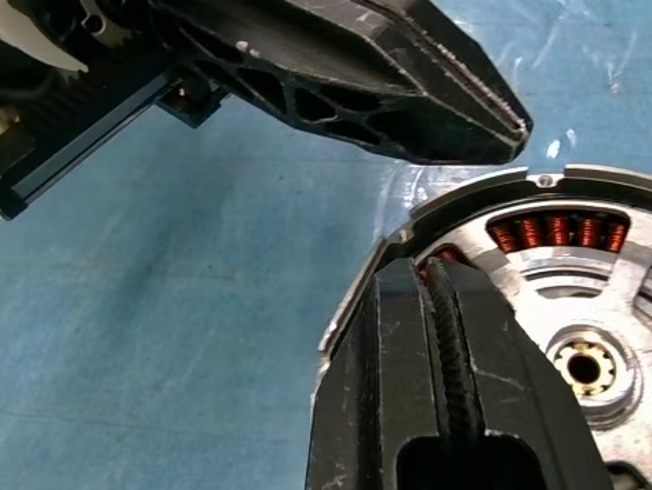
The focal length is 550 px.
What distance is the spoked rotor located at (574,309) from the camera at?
0.101 m
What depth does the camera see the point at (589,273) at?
0.108 m
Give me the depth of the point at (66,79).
0.107 m
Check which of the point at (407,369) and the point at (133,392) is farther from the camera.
The point at (133,392)
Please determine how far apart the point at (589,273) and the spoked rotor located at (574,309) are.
0.012 m
